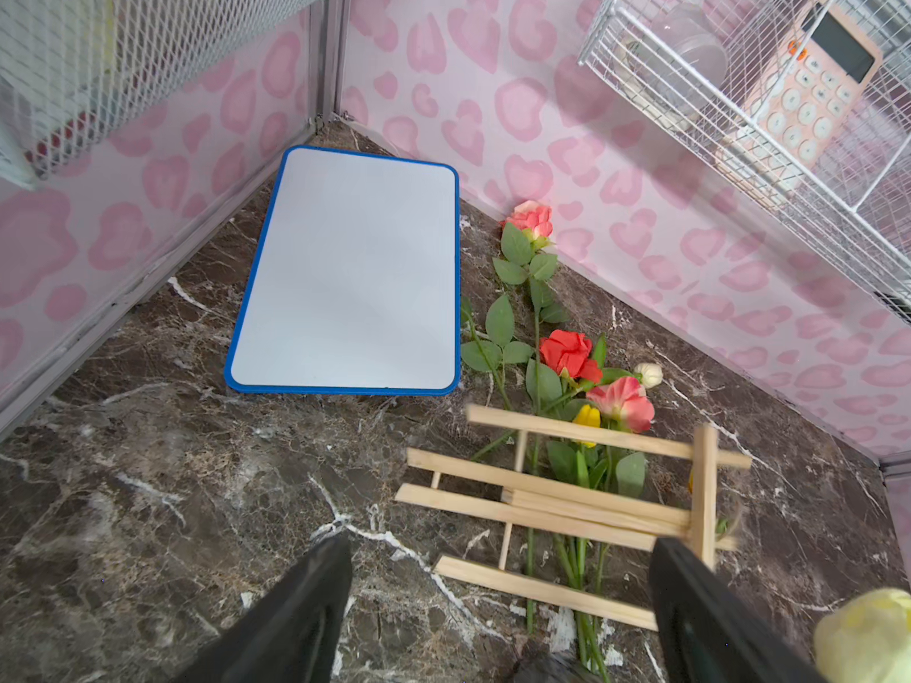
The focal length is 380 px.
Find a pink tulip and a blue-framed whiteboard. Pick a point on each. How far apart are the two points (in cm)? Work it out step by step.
Pink tulip: pixel (620, 399), depth ≈ 47.6 cm
Blue-framed whiteboard: pixel (347, 323), depth ≈ 38.3 cm
Difference across the image ≈ 31.4 cm
Depth difference = 47.6 - 38.3 = 9.3 cm
Straight-line distance = √(difference across the image² + depth difference²) = √(31.4² + 9.3²) = 32.7 cm
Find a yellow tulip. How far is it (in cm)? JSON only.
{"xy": [882, 641], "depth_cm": 13.2}
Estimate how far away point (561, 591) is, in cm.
35.8
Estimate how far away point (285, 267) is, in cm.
40.4
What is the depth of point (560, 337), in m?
0.476
